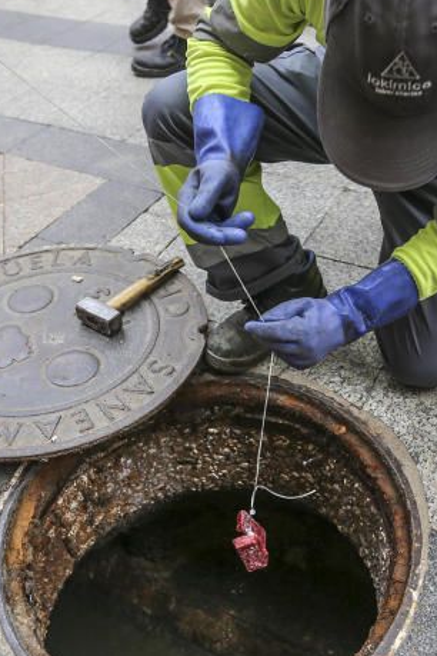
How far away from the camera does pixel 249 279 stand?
8.38 feet

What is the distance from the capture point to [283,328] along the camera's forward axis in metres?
2.06

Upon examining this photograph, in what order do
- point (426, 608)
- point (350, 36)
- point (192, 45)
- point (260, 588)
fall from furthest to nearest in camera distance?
point (260, 588) → point (192, 45) → point (426, 608) → point (350, 36)

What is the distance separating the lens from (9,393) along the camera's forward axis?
242 centimetres

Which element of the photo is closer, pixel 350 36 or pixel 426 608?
pixel 350 36

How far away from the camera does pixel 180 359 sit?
8.15 feet

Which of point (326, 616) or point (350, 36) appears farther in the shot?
point (326, 616)

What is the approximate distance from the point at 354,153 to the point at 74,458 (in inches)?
49.7

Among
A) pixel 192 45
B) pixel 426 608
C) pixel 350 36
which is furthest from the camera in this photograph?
pixel 192 45

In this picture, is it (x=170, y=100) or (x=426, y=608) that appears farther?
(x=170, y=100)

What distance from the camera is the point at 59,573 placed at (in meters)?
2.36

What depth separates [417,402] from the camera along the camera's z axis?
2396 millimetres

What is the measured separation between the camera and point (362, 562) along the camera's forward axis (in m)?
2.55

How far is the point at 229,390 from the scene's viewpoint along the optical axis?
2497 millimetres

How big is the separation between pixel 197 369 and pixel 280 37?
1047 millimetres

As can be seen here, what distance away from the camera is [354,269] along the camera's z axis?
2.91m

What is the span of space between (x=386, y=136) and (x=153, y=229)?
67.0 inches

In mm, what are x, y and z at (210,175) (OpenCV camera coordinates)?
(-21, -407, 2062)

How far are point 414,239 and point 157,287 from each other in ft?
3.25

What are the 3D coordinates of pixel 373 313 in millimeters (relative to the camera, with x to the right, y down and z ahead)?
(425, -39, 2109)

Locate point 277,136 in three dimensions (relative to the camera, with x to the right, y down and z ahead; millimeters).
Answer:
(190, -613, 2477)

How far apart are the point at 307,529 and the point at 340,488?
0.46m

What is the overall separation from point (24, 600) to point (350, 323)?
3.75 ft
